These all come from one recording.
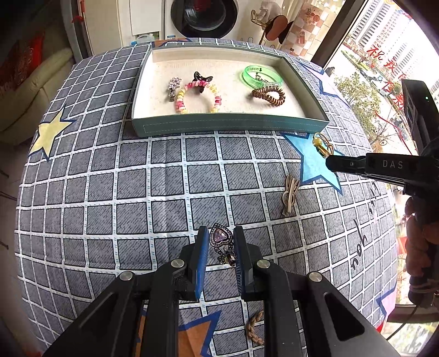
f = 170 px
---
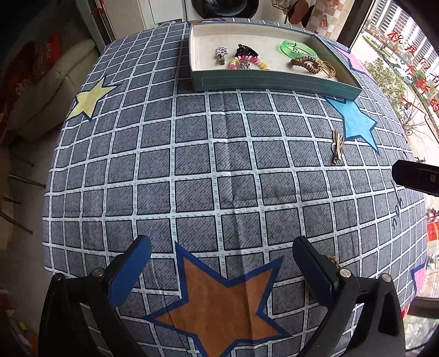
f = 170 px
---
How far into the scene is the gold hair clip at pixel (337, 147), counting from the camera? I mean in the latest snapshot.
approximately 0.178 m
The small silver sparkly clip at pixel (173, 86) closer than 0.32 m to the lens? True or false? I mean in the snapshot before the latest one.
true
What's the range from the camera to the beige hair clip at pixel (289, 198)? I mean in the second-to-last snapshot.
approximately 0.193 m
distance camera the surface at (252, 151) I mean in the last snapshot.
approximately 0.176 m
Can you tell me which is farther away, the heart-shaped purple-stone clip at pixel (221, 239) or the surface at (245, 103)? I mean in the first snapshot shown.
the surface at (245, 103)
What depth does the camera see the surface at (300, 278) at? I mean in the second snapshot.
approximately 0.142 m
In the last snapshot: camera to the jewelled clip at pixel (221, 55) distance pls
approximately 0.213 m
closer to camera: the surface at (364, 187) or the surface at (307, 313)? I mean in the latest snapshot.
the surface at (307, 313)
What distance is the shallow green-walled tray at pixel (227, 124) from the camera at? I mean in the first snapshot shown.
approximately 0.202 m
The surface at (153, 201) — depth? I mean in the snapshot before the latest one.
approximately 0.169 m
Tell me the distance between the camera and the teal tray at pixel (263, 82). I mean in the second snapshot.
approximately 0.190 m
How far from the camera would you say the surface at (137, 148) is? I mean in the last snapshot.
approximately 0.178 m
